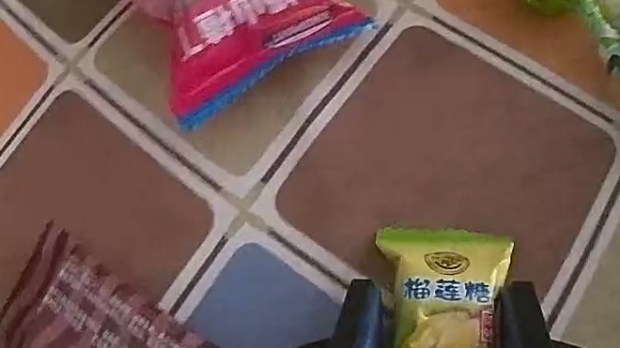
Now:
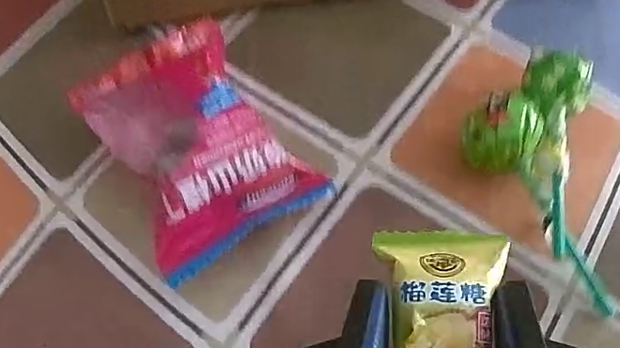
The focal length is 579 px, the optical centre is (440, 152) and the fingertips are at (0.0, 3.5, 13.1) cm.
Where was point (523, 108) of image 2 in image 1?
out of view
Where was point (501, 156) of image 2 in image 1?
out of view
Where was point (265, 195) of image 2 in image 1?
[296, 30]
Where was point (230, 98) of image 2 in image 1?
out of view
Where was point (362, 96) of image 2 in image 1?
out of view
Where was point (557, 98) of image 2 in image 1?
out of view
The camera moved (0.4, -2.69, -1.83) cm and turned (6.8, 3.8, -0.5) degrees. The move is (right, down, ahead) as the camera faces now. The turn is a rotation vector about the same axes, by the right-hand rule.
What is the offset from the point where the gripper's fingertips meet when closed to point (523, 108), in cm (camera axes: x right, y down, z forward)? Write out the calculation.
Same point in image 1: out of view, so can't triangulate
Depth ≈ 17.6 cm
Right of the camera = (x − centre x) × depth / focal length = (523 − 440) × 17.6 / 579 = 2.5 cm
Down from the camera = (y − centre y) × depth / focal length = (108 − 152) × 17.6 / 579 = -1.3 cm
Offset = (right, down, depth) − fingertips = (2.5, -1.3, 17.6) − (0.0, 3.5, 13.1) = (2.5, -4.8, 4.5) cm
Between the fingers? no
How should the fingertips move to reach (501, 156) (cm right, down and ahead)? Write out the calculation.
Same point in image 1: out of view, so can't triangulate
Depth ≈ 17.5 cm
Right of the camera = (x − centre x) × depth / focal length = (501 − 440) × 17.5 / 579 = 1.8 cm
Down from the camera = (y − centre y) × depth / focal length = (156 − 152) × 17.5 / 579 = 0.1 cm
Offset = (right, down, depth) − fingertips = (1.8, 0.1, 17.5) − (0.0, 3.5, 13.1) = (1.8, -3.4, 4.4) cm
Between the fingers? no
